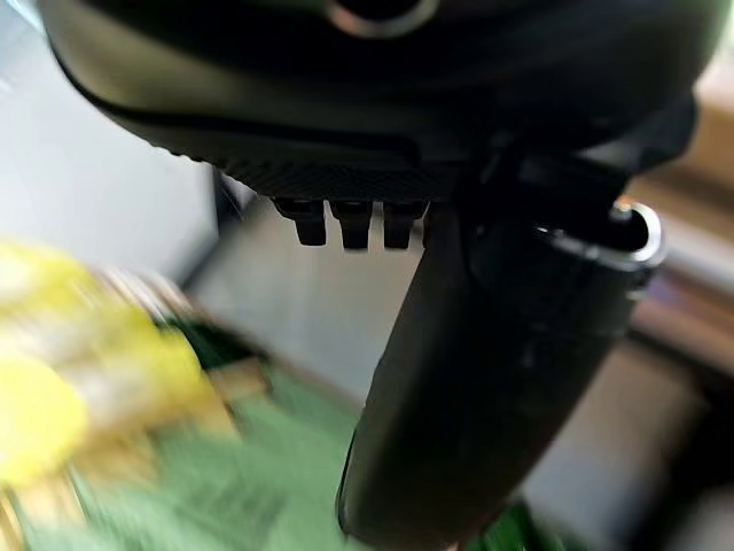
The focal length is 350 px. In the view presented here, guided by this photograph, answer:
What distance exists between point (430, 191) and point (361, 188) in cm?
1.4

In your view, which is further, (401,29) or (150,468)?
(150,468)

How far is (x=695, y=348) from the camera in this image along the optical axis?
1.146 ft

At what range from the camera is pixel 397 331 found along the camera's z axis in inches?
3.32

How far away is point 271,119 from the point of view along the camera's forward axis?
1.92 inches

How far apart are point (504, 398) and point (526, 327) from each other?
0.015 m

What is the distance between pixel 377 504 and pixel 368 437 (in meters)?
0.020

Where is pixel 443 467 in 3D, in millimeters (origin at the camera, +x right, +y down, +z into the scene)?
(13, 39, 76)

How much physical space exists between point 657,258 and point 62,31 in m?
0.085

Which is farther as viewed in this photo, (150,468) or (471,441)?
(150,468)

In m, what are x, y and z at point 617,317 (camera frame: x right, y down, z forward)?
(0.035, 0.004, 0.052)

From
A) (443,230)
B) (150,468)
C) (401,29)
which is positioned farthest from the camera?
(150,468)

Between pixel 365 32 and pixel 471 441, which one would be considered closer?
pixel 365 32

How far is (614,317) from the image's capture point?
5.2cm

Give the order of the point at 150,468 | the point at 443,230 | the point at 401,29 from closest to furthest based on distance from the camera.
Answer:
the point at 401,29, the point at 443,230, the point at 150,468

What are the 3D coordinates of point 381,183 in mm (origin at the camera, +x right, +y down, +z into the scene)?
(-1, -21, 68)

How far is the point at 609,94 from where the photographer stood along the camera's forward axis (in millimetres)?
44

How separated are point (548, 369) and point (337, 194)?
2.16 inches

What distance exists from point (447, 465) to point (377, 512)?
0.038 m

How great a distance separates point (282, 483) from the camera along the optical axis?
1.380ft

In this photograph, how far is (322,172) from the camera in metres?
0.064

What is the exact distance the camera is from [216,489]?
0.368 m

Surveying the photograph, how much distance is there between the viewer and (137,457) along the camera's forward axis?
360 millimetres
